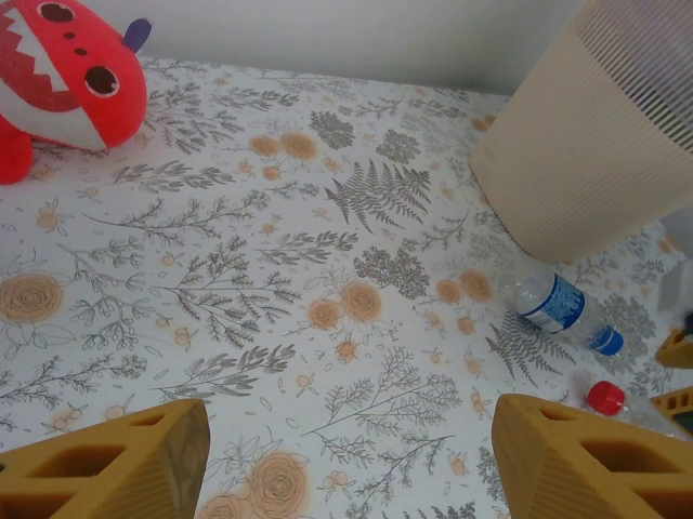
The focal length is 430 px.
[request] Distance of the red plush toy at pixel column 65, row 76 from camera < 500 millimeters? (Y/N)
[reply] Y.
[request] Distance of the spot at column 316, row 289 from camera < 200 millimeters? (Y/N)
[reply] N.
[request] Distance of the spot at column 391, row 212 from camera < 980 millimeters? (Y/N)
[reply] Y.
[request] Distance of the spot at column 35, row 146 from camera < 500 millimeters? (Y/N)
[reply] Y.
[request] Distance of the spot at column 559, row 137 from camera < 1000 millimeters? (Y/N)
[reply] Y.
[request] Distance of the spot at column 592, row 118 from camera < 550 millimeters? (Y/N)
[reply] Y.
